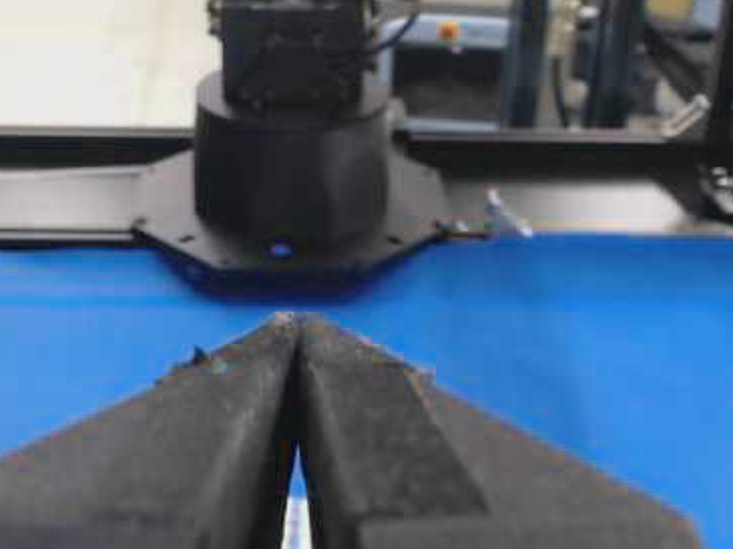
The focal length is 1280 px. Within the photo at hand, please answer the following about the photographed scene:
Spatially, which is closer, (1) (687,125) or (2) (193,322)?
(2) (193,322)

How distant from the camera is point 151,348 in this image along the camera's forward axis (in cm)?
70.9

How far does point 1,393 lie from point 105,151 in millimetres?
821

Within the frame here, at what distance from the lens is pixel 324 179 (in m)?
0.781

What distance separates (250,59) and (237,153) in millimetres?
57

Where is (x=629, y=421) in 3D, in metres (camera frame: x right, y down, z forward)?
(0.026, 0.015, 0.129)

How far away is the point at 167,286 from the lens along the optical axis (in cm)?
77.1

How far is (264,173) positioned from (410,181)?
141 mm

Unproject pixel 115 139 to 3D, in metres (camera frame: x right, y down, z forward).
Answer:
(-0.185, -0.100, 0.937)

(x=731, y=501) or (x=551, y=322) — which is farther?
(x=551, y=322)

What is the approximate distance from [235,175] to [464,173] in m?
0.224

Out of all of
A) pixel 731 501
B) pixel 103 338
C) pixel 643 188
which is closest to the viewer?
pixel 731 501

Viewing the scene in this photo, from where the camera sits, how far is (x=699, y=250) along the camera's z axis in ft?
2.590

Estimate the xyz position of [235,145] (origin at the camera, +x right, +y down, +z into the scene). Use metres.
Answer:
(-0.079, -0.078, 0.774)

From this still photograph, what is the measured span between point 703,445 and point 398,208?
735 mm

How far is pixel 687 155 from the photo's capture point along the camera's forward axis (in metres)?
0.970

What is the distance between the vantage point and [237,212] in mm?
796

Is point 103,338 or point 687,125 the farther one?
point 687,125

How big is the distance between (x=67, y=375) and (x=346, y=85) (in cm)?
24.6

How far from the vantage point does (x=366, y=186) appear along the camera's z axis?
80.6 cm

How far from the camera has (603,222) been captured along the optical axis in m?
0.888

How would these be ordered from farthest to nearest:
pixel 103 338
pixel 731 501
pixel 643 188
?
pixel 643 188
pixel 103 338
pixel 731 501

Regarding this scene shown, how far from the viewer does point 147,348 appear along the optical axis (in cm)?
70.9
